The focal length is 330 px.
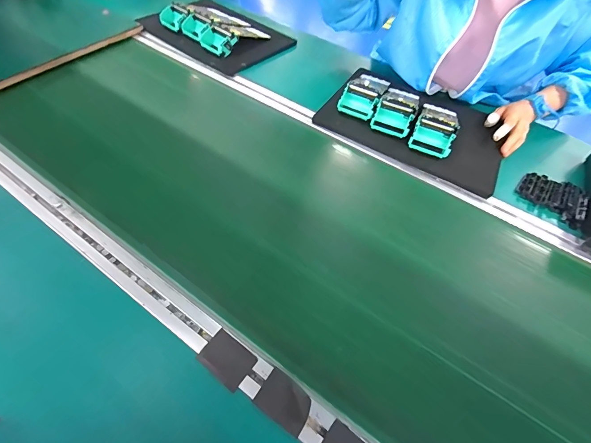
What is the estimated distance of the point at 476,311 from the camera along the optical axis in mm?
618

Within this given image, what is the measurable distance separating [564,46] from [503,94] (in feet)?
0.392

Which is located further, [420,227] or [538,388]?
[420,227]

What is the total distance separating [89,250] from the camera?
1.450 feet

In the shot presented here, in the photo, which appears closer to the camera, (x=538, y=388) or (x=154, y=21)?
(x=538, y=388)

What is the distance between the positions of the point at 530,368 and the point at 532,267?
0.541 feet

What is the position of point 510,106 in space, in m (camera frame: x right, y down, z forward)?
(0.418, -0.225, 0.674)

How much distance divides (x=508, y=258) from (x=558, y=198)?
4.98 inches

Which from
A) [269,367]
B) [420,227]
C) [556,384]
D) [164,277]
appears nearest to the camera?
[269,367]

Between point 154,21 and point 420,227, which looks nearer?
point 420,227

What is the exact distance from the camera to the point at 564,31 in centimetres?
64.6

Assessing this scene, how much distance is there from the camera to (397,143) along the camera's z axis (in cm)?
63.6

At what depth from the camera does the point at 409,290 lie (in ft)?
2.310

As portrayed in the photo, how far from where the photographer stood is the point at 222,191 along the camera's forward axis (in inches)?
28.36

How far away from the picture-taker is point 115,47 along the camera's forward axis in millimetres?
768

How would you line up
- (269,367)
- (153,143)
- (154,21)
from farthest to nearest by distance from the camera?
(154,21), (153,143), (269,367)

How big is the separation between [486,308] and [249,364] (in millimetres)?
452

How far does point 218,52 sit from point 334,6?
269 millimetres

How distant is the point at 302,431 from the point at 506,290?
1.469ft

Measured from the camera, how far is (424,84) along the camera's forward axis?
0.732 m

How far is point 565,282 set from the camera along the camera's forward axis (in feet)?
1.792

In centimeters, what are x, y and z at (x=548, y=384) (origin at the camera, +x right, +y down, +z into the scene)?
(35.5, 23.1, 48.9)

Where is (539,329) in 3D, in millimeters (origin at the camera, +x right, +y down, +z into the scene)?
(380, 169, 541)
